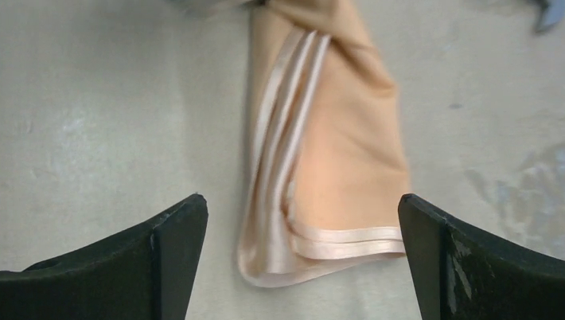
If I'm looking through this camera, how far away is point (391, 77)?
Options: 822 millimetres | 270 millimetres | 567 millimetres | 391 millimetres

270 millimetres

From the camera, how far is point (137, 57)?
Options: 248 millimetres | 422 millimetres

248 millimetres

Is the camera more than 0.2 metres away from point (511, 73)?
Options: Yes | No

Yes

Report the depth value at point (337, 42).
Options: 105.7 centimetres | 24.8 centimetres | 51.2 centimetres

24.8 centimetres

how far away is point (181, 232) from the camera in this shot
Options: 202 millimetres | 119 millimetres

119 millimetres

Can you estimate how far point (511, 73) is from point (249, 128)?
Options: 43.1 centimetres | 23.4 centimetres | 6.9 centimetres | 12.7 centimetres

23.4 centimetres

